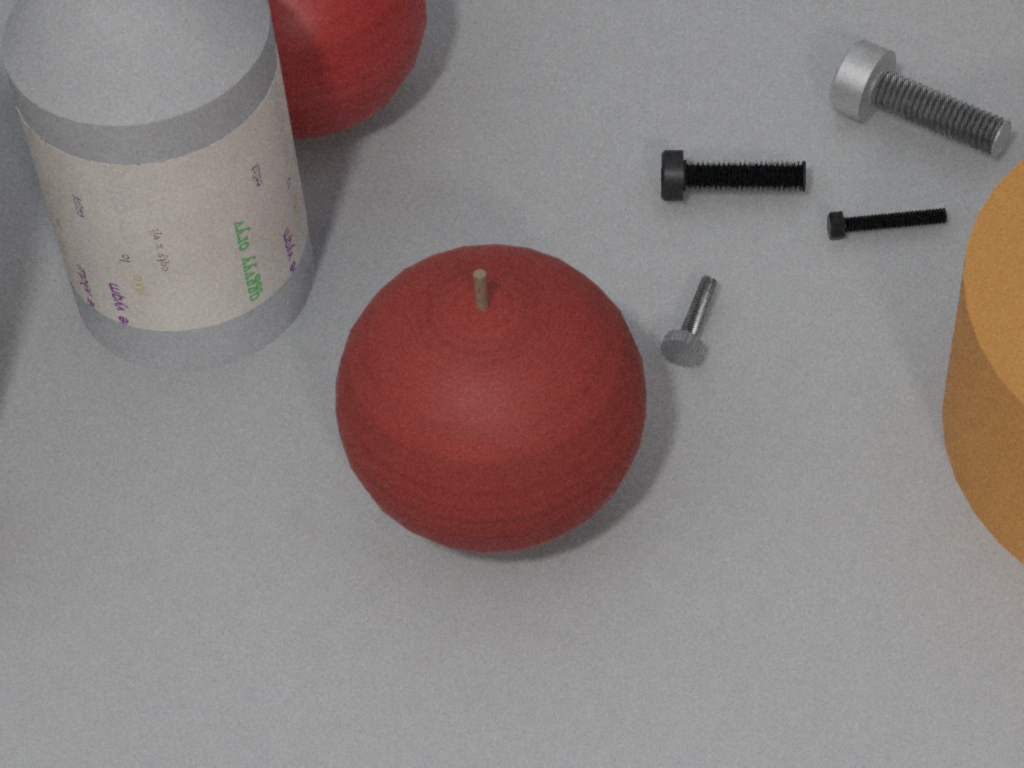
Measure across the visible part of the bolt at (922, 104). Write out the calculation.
Physical size ≈ 4.5 cm
Edges: (837, 69), (1006, 139)
Size in the image = √((1006 - 837)² + (139 - 69)²) = 183 px
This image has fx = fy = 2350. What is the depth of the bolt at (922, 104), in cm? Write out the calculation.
Distance = focal length × physical size / size in the image = 2350 × 4.5 / 183 = 57.8 cm
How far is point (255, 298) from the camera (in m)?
0.54
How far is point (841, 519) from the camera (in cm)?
51.6
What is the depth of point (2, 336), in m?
0.56
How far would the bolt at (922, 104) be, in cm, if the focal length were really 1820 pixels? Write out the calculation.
Distance = focal length × physical size / size in the image = 1820 × 4.5 / 183 = 44.8 cm
